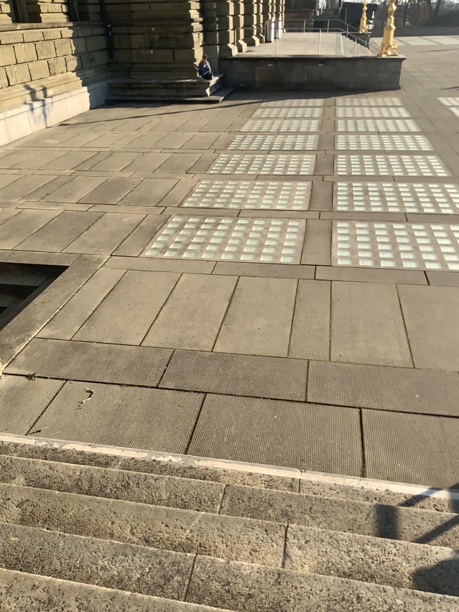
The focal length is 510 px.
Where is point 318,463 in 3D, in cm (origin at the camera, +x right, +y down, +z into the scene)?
(64, 117, 361)

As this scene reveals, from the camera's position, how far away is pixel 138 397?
4.32 metres

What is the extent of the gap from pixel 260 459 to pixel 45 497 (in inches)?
58.8

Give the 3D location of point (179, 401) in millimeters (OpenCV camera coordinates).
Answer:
(-414, 862, 4258)

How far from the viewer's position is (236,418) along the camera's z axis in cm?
406

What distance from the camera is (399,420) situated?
13.1 feet

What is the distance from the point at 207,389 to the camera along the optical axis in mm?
4395

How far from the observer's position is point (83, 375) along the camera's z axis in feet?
15.1

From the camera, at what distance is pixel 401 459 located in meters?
3.63

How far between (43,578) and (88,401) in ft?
6.92

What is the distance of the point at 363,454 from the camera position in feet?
12.1

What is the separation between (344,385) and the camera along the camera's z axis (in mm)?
4430

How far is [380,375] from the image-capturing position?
4.54 metres

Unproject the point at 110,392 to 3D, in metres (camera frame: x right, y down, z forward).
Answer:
(-1.03, 0.81, 4.39)
